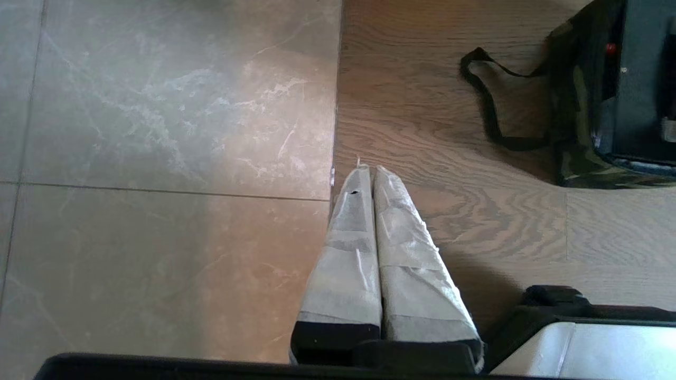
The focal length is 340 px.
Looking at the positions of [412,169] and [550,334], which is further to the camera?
[412,169]

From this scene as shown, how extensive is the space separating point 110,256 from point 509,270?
70.7 cm

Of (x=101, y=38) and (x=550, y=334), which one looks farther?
(x=101, y=38)

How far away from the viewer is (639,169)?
1.512 feet

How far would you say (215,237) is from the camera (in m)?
0.589

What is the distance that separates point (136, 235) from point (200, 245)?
0.119 meters

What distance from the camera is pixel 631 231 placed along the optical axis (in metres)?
0.598

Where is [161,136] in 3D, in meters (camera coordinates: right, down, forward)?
(-0.342, -0.114, 0.608)

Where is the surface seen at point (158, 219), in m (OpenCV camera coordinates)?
(-0.339, 0.037, 0.592)

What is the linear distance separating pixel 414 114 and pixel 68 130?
64.3 centimetres

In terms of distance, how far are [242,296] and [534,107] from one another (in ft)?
2.045

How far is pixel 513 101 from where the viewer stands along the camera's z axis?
24.43 inches

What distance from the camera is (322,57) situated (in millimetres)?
631

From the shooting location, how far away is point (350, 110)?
622mm

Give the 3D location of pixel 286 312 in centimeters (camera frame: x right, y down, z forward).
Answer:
(-10.5, 19.5, 57.5)

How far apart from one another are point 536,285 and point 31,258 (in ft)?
2.956

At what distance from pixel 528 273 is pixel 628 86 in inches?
12.60

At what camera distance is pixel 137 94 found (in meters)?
0.616

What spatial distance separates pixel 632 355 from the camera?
1.320ft

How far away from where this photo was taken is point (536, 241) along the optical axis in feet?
1.960
